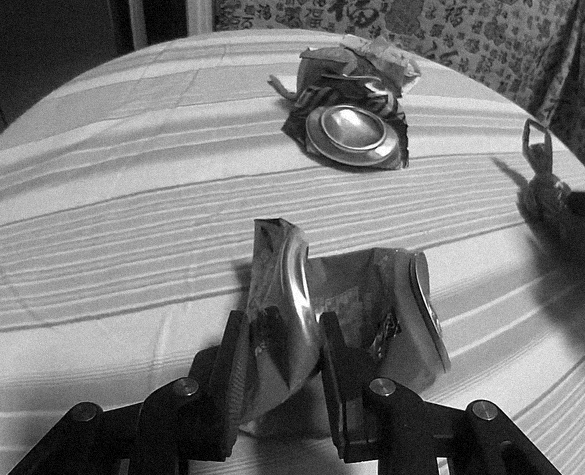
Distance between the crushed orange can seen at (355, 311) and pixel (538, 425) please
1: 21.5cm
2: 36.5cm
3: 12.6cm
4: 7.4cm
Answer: 3
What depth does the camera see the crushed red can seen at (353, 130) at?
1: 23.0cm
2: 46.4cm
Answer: 1
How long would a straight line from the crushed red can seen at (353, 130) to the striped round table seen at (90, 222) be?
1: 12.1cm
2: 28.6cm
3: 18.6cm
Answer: 3
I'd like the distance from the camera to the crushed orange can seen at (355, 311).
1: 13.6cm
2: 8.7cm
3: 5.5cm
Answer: 1
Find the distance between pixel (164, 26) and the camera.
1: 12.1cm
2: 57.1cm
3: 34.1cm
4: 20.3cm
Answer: 2
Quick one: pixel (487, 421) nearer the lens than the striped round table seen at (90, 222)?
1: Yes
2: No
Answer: 1
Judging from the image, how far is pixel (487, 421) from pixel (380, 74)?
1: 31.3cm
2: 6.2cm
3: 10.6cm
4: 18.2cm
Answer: 1
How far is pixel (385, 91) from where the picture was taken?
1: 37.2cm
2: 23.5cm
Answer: 2
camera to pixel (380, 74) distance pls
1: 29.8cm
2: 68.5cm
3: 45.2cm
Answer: 1
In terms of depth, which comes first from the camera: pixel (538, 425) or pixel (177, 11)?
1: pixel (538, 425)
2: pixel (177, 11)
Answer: 1
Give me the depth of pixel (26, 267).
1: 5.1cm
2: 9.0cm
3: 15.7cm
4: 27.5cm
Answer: 3
